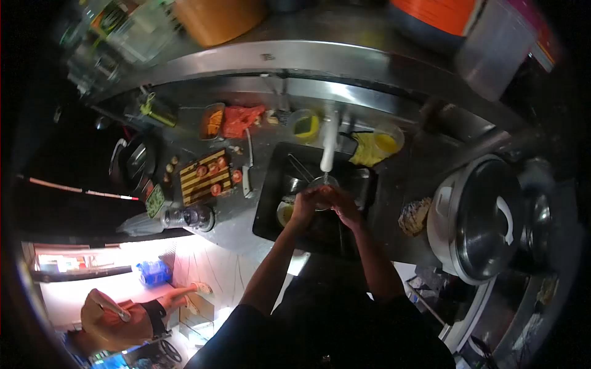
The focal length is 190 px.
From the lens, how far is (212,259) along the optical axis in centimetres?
169.2

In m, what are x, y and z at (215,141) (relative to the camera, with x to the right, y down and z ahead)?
(-0.433, -0.188, 0.853)

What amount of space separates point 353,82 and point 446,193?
1.515ft

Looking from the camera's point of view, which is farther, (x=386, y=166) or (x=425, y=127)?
(x=386, y=166)

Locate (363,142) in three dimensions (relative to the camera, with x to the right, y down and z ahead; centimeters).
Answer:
(24.2, -14.9, 72.4)

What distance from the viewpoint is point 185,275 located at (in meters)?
1.724

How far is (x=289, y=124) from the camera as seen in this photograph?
0.766 m

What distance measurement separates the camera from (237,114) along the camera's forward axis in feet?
2.625

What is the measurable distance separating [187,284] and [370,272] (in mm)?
2220

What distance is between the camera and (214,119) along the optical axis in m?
0.840

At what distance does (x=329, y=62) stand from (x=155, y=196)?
1047mm

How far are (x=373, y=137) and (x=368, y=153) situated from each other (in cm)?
6.9

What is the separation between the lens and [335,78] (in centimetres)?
55.6

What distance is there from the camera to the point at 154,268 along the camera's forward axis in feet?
5.137

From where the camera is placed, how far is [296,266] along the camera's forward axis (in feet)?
2.290

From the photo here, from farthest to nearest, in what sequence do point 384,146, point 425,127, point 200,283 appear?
point 200,283 > point 384,146 > point 425,127

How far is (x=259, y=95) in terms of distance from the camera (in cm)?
77.2

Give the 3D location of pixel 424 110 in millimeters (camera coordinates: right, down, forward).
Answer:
(423, -243, 531)

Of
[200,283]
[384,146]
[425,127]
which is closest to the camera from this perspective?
[425,127]

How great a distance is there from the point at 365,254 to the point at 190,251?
6.754 ft

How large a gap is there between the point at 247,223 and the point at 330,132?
20.55 inches

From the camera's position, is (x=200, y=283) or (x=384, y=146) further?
(x=200, y=283)
